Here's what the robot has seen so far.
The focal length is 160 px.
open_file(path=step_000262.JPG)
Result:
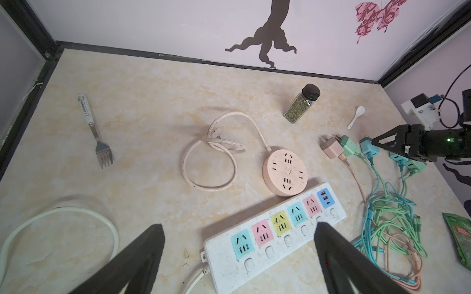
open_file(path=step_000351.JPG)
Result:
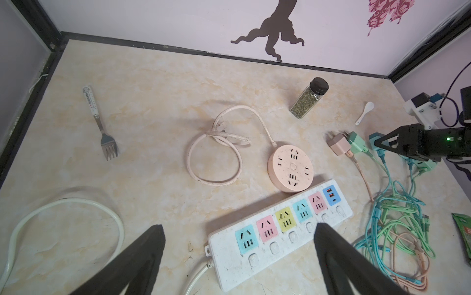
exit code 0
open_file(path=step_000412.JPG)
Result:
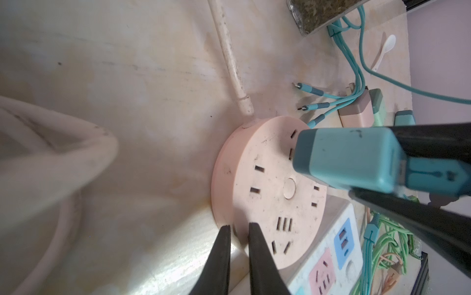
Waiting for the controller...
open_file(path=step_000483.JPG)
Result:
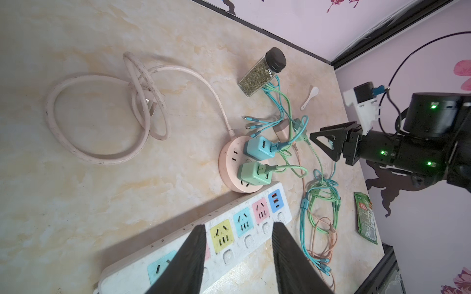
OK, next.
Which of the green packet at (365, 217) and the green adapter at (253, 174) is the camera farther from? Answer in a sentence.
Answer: Looking at the green packet at (365, 217) and the green adapter at (253, 174), the one further back is the green packet.
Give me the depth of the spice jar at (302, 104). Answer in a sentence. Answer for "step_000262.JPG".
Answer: The spice jar at (302, 104) lies at roughly 42.4 cm from the camera.
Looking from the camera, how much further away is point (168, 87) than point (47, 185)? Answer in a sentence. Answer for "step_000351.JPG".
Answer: The difference in camera distance, point (168, 87) minus point (47, 185), is 13.9 cm.
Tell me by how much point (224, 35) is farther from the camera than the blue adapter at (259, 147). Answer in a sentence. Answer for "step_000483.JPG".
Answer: Measured from the camera, point (224, 35) sits behind the blue adapter at (259, 147) by 12.0 cm.
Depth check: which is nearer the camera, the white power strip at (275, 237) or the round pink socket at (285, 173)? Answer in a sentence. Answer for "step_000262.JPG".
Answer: Of the round pink socket at (285, 173) and the white power strip at (275, 237), the one nearer the lens is the white power strip.
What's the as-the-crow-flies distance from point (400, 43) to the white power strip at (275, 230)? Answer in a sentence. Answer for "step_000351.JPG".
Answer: As the crow flies, point (400, 43) to the white power strip at (275, 230) is 80.0 cm.
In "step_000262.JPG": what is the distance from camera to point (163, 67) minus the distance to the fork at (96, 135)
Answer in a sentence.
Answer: The depth offset of point (163, 67) relative to the fork at (96, 135) is 12.9 cm.
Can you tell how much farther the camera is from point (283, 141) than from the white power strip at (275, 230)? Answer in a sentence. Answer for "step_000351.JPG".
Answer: The distance from the camera to point (283, 141) minus the distance to the white power strip at (275, 230) comes out to 12.6 cm.
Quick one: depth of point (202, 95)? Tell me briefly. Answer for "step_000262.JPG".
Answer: Point (202, 95) lies at roughly 44.7 cm from the camera.
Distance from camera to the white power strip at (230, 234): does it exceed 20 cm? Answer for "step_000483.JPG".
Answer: Yes
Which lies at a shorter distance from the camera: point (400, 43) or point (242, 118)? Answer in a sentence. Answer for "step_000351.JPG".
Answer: Between point (242, 118) and point (400, 43), the nearer to the camera turns out to be point (242, 118).
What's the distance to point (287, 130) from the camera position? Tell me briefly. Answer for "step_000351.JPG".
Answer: Point (287, 130) appears at a camera distance of 44.5 cm.
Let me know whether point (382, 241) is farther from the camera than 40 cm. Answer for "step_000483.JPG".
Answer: Yes
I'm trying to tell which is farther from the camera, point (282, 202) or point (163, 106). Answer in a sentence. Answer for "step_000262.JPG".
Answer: Between point (282, 202) and point (163, 106), the object deeper in the scene is point (163, 106).
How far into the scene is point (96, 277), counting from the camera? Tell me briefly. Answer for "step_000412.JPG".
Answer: Looking through the camera, point (96, 277) is about 8.1 cm away.
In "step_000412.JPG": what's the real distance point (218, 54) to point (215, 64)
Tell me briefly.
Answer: The estimated distance from point (215, 64) to point (218, 54) is 0.8 cm.
